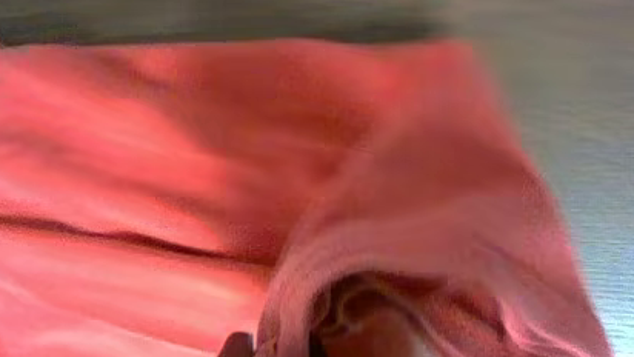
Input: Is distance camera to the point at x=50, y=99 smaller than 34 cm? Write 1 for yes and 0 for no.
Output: 1
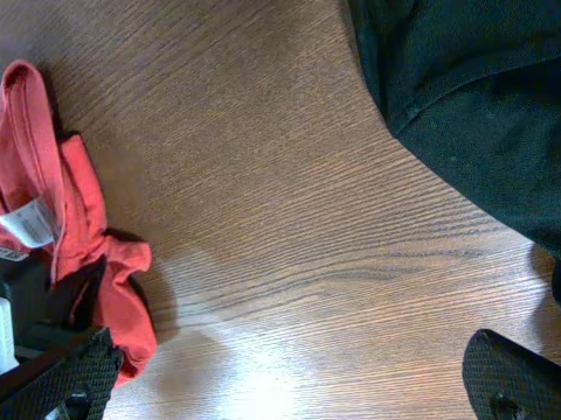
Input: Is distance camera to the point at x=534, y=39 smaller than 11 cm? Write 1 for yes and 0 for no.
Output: 0
